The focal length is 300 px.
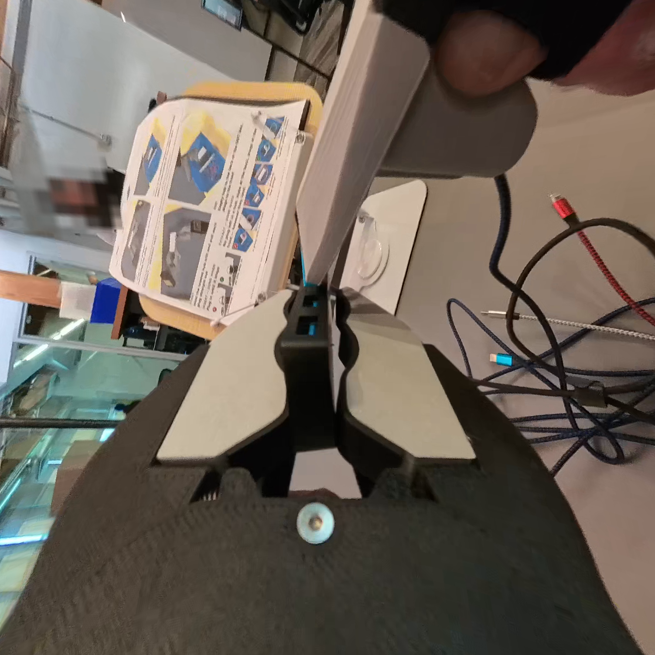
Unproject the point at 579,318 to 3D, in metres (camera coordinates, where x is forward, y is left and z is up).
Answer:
(0.231, -0.188, 0.008)

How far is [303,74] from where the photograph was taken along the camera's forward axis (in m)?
3.835

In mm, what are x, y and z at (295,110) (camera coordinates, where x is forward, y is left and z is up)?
(344, 40, 259)

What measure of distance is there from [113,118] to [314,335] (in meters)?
4.981

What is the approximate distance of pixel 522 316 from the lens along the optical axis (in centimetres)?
26.1

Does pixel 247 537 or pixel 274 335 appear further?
pixel 274 335

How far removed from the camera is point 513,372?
0.267 metres

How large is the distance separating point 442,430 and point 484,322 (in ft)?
0.858

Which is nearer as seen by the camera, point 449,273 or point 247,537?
point 247,537

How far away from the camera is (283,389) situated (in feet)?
0.257

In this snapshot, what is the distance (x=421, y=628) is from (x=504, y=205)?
19.3cm

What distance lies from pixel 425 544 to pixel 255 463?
1.50 inches

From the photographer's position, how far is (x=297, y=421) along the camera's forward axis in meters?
0.075

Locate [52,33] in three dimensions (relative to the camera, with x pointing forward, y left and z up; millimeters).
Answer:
(3050, 3043, 3246)

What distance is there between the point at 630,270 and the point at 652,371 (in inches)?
2.70

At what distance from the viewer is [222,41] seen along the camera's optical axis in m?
4.036

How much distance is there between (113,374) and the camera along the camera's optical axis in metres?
4.571

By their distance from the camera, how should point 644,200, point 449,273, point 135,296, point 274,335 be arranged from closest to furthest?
point 274,335 → point 644,200 → point 449,273 → point 135,296

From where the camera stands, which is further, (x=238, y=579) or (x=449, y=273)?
(x=449, y=273)

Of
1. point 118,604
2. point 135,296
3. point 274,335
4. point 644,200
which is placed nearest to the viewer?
point 118,604

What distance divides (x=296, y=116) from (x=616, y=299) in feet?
1.159

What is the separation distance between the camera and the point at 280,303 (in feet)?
0.368

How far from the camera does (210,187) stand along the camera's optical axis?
15.32 inches
